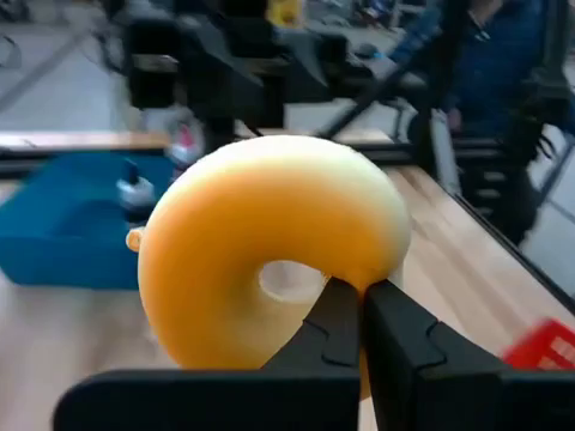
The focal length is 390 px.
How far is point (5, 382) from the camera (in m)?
0.31
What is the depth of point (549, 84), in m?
0.72
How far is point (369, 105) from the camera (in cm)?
63.6
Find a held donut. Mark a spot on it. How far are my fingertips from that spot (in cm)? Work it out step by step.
Where the fingertips would meet: at (360, 286), depth: about 11.0 cm
Held donut: at (270, 249), depth: about 9.9 cm
Forward = object depth - fingertip depth = 9.9 - 11.0 = -1.1 cm
Right of the fingertips: about -2.4 cm
Down from the fingertips: about -1.1 cm
Straight-line distance = sqrt(forward^2 + right^2 + down^2) = sqrt((-1.1)^2 + (-2.4)^2 + (-1.1)^2) = 2.9 cm
